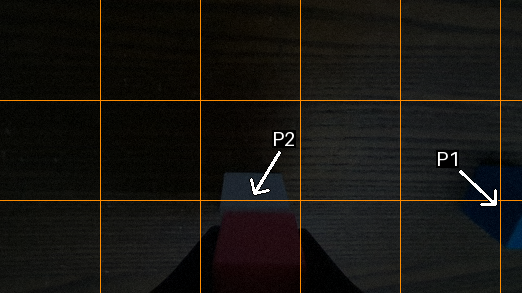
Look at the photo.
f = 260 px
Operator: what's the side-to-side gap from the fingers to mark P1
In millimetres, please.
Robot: 103 mm right.
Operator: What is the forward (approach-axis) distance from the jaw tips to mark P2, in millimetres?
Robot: 14 mm.
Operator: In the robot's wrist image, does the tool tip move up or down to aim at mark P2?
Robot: Up.
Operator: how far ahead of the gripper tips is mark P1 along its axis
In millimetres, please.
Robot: 22 mm.
